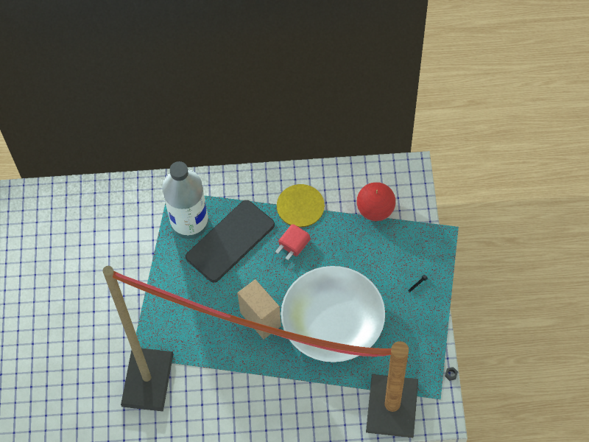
1. Please give distance of the phone at (230, 241) from the point at (340, 413).
About 37 centimetres.
2. Depth reading at the phone at (230, 241)?
About 225 centimetres.
3. Tell me the distance from the viewpoint to the bowl at (333, 311).
About 219 centimetres.
4. Find the depth of the coaster at (300, 205).
About 228 centimetres.
5. What's the depth to the bottle at (185, 201)?
About 214 centimetres.
6. Distance to the point at (165, 163) exceeds distance to the point at (335, 289) by how much?
About 54 centimetres.
7. Which is nearer in depth, the point at (583, 69) or the point at (145, 381)?
The point at (145, 381).
